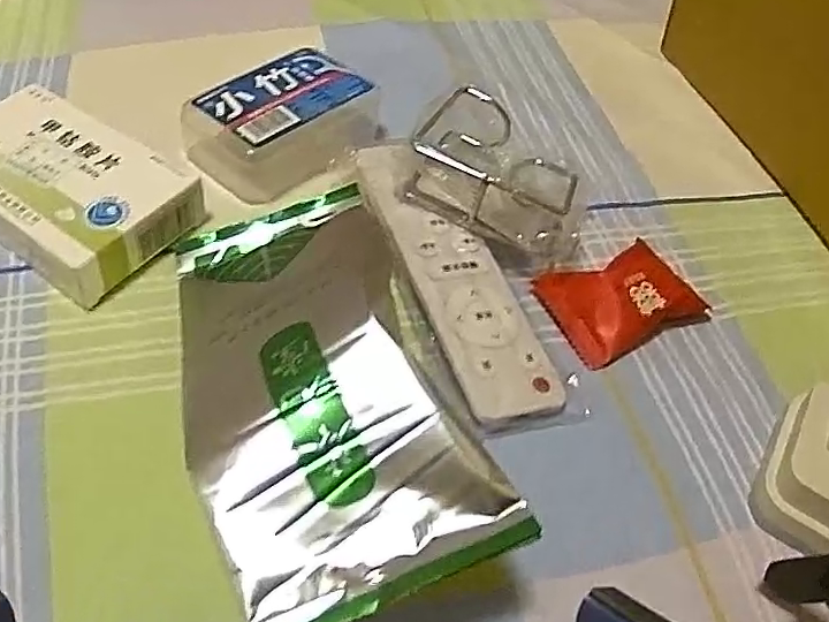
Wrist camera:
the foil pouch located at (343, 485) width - 7 cm
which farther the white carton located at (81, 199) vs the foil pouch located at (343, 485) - the white carton
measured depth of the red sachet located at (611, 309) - 33 cm
